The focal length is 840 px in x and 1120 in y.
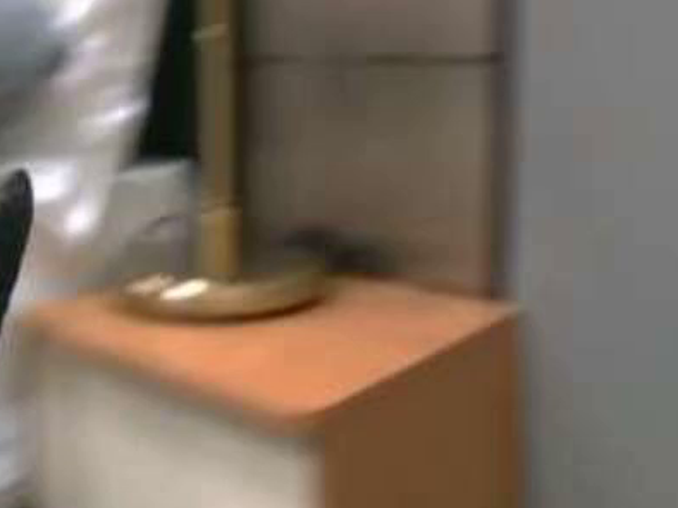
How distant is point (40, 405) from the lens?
0.77 m

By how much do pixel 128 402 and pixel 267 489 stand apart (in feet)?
0.49

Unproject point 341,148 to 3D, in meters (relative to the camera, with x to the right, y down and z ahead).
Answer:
(0.002, -0.091, 0.948)

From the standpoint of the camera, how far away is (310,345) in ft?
2.33

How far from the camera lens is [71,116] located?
0.89m

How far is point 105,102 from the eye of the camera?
36.84 inches

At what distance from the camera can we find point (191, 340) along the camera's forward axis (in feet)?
2.34

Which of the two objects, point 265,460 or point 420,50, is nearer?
point 265,460

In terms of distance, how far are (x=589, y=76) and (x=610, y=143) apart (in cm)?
4.9

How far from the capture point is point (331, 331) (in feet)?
2.43

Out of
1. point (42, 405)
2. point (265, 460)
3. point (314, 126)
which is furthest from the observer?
point (314, 126)

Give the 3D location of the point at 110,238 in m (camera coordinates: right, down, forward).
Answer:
(-0.251, -0.014, 0.918)

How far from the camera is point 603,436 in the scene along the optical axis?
79.8 cm

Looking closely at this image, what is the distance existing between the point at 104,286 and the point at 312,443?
1.296 feet

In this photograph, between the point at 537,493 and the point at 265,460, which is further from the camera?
the point at 537,493

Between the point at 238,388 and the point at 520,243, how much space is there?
0.34 m

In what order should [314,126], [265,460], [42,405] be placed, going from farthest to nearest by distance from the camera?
1. [314,126]
2. [42,405]
3. [265,460]

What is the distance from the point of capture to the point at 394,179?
0.91m

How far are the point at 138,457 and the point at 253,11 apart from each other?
0.47 m

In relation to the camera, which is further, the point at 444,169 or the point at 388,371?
the point at 444,169

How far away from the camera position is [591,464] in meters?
0.81

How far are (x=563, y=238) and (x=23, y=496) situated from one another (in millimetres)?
550

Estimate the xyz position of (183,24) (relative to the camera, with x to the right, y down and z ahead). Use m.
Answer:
(-0.194, -0.213, 1.021)
